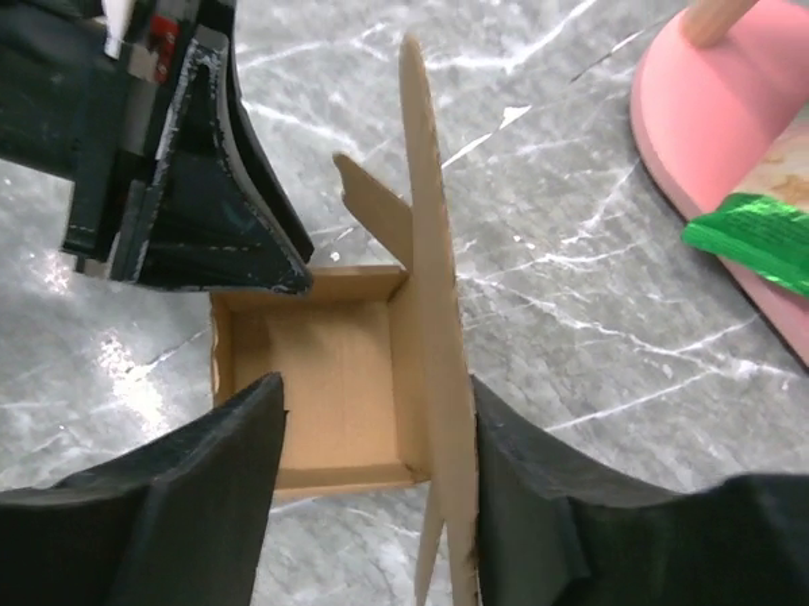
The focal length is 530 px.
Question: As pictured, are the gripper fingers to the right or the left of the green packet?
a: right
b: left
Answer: b

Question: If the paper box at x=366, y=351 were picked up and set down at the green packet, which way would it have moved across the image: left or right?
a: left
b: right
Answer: b

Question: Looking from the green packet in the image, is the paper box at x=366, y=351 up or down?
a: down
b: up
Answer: a

